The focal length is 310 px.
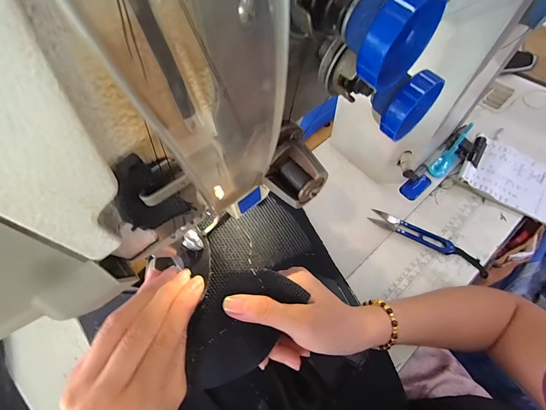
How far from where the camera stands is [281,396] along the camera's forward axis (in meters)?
0.31

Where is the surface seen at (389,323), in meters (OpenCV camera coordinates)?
(0.103, 0.105, 0.262)

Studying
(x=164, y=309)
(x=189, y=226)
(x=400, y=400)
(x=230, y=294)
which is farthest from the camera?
(x=400, y=400)

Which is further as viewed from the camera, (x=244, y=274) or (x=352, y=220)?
(x=352, y=220)

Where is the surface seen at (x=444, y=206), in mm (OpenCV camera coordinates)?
(264, 3, 448)

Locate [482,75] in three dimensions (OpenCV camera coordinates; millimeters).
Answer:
(269, -165, 371)

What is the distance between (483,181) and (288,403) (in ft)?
1.35

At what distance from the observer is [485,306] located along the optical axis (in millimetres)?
307

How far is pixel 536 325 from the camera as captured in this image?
29.1 centimetres

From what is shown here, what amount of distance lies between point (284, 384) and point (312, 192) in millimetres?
273

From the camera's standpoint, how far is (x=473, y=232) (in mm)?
416

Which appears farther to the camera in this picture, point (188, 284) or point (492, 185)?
point (492, 185)

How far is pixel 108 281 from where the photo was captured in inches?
4.52

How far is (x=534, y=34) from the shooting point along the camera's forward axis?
0.65 m

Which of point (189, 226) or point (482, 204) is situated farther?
point (482, 204)

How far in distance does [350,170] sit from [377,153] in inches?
2.49

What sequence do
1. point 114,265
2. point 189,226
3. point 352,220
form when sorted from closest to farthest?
point 114,265 → point 189,226 → point 352,220

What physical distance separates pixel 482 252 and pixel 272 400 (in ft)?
1.08

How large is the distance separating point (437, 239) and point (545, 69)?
1.958 feet

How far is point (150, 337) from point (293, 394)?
0.621 feet

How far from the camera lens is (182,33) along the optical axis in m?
0.07

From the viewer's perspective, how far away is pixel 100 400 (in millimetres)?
170

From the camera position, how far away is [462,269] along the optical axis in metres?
0.39
